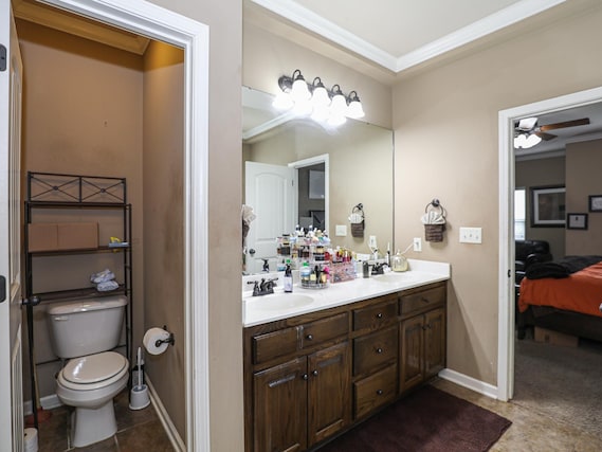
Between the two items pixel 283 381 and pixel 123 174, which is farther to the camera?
pixel 123 174

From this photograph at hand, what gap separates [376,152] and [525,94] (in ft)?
3.71

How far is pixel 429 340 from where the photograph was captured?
8.02ft

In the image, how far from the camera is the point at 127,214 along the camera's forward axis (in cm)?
252

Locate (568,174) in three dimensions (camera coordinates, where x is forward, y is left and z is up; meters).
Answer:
(5.36, -4.42, 0.86)

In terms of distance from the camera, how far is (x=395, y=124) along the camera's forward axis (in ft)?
9.75

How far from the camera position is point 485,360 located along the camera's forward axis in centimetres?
241

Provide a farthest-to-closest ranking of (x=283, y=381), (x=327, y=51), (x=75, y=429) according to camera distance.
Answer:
1. (x=327, y=51)
2. (x=75, y=429)
3. (x=283, y=381)

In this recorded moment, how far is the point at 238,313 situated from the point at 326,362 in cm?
64

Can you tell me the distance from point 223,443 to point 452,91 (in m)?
2.74

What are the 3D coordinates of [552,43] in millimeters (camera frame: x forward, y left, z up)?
(2058, -1596, 1153)

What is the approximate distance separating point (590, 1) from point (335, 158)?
68.3 inches

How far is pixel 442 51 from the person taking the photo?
2415 mm

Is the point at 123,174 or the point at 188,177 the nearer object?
the point at 188,177

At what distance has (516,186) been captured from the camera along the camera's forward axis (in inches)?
252

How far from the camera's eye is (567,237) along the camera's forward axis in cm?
542

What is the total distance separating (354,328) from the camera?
190 cm

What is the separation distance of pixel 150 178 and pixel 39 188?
0.69 metres

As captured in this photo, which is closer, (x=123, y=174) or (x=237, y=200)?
(x=237, y=200)

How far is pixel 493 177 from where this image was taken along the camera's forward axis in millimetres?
2330

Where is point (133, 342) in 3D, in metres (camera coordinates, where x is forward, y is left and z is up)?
(2.51, 1.27, -0.89)

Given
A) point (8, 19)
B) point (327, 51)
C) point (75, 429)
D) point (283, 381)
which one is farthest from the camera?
point (327, 51)

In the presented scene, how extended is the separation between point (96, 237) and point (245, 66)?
4.93 feet
